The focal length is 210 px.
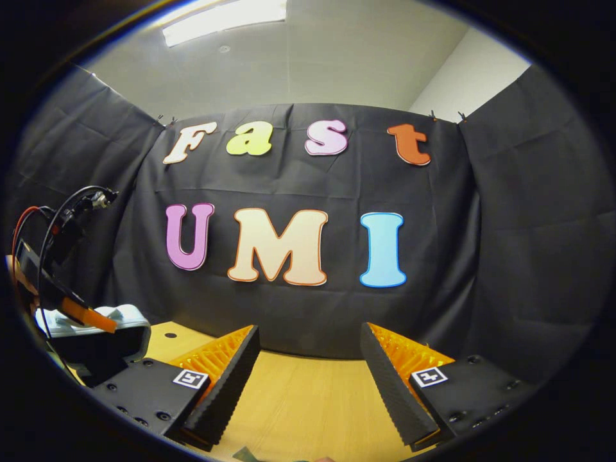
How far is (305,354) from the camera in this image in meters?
0.654

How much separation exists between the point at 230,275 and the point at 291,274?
0.755 ft

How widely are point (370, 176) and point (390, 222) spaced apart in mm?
241

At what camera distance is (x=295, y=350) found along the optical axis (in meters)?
0.660

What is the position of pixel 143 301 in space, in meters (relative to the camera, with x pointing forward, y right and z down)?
(0.717, -0.817, 0.384)

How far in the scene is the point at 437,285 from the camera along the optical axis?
685mm

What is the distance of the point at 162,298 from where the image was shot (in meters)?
0.718

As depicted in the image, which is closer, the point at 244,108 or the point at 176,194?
the point at 176,194

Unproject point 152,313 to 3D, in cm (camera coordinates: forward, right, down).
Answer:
(71.3, -76.4, 44.7)

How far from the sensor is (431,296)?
26.69 inches

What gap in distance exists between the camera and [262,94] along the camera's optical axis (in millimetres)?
1979

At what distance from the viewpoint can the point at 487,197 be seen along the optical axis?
0.667 meters

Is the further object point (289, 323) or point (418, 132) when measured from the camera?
point (418, 132)

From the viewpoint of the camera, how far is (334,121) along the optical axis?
2.948ft

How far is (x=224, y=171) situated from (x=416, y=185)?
0.839m

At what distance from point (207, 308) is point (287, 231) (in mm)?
478
